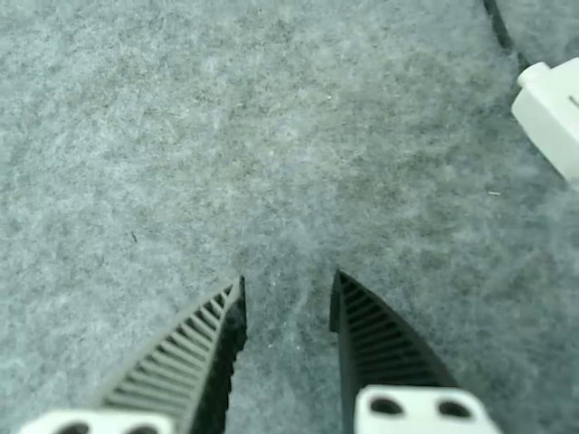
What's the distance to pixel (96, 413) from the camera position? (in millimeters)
About 70 millimeters.
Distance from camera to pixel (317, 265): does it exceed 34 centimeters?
No.
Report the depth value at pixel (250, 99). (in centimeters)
It's 17.9 centimeters away.
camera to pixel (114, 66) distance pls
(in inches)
Roughly 7.5 inches from the viewpoint.
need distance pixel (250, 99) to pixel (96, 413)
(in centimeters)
The distance is about 13.9 centimeters.
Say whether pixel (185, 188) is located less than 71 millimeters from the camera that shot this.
No.
